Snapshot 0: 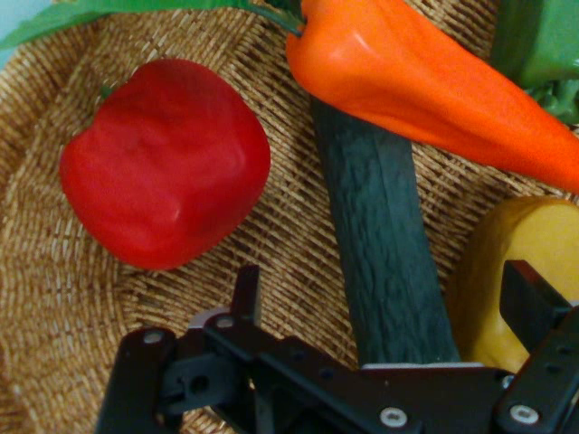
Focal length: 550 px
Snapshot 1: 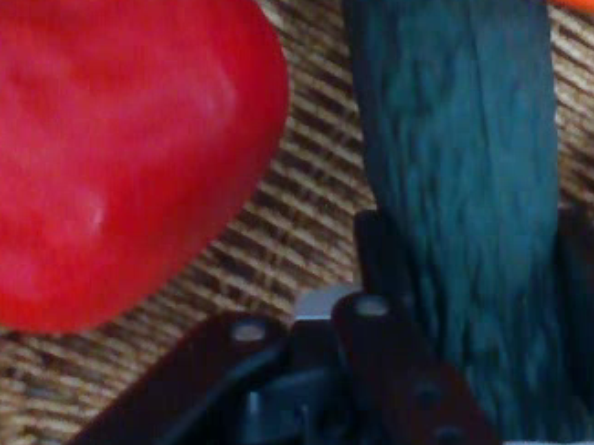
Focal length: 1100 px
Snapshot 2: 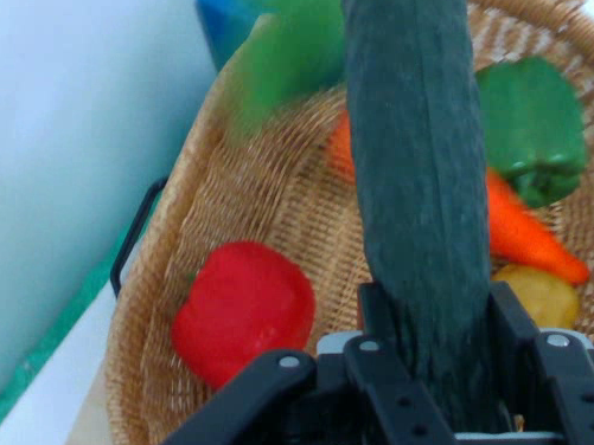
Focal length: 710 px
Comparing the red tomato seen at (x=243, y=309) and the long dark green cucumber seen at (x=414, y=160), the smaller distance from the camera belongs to the long dark green cucumber.
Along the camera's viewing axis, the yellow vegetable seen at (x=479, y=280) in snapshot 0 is 22.1 cm out.
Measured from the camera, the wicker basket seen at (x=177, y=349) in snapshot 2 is 37.6 cm away.
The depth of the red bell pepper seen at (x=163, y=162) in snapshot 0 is 19.0 cm.
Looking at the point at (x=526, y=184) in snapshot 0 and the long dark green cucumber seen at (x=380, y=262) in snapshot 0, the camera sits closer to the long dark green cucumber seen at (x=380, y=262) in snapshot 0.
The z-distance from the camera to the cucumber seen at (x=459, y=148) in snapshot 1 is 17.4 cm.
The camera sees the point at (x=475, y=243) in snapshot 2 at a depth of 16.2 cm.
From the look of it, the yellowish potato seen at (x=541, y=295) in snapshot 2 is 36.5 cm from the camera.
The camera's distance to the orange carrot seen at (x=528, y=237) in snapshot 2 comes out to 39.2 cm.
